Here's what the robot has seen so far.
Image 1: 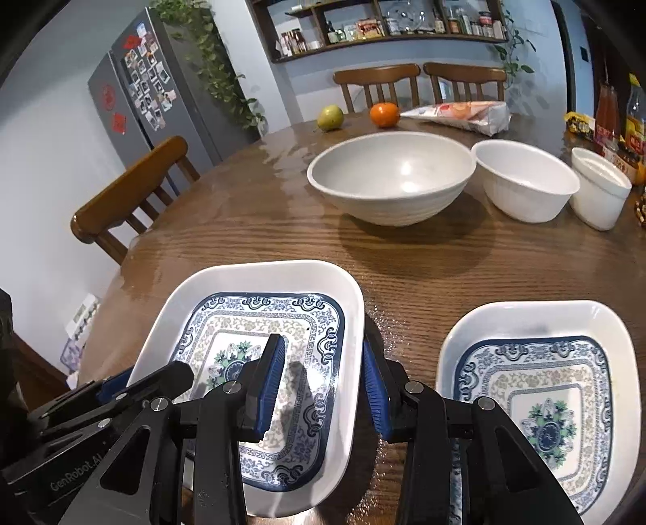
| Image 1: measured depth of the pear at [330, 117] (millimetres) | 455 |
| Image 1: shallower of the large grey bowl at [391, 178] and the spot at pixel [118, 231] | large grey bowl at [391, 178] |
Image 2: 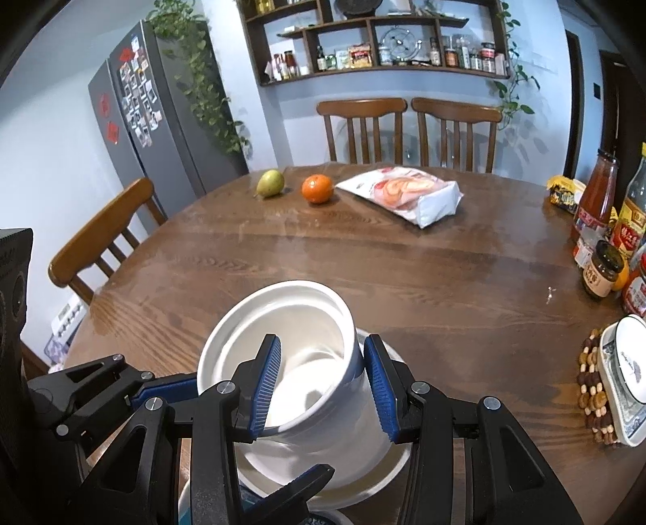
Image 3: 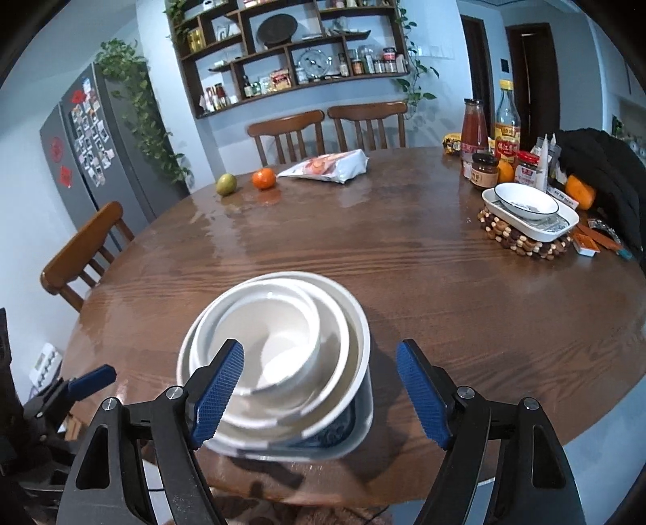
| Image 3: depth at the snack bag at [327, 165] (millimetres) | 498 |
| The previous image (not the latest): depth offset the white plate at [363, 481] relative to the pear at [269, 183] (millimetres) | -388 |
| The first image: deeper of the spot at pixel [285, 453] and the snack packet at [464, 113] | snack packet at [464, 113] |
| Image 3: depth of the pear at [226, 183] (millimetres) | 609 |
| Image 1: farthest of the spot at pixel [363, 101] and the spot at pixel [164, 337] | spot at pixel [363, 101] |
